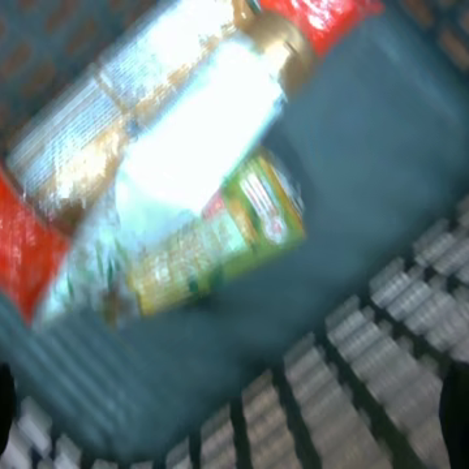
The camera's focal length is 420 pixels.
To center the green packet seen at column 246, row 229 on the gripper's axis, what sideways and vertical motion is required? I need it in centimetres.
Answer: 1.6 centimetres right / 3.6 centimetres down
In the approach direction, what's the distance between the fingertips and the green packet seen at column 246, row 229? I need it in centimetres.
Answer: Roughly 15.8 centimetres
